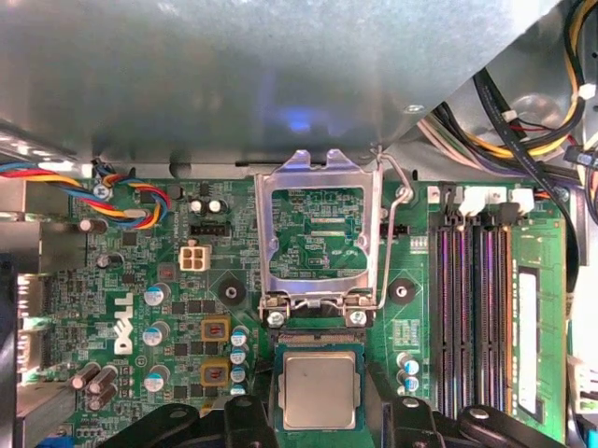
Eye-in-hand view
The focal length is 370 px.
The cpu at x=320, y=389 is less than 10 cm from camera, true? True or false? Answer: False
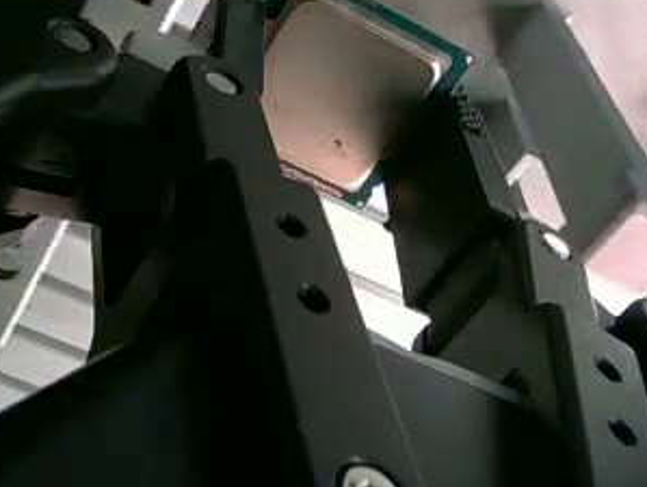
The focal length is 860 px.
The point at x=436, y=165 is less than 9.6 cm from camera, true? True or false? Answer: False
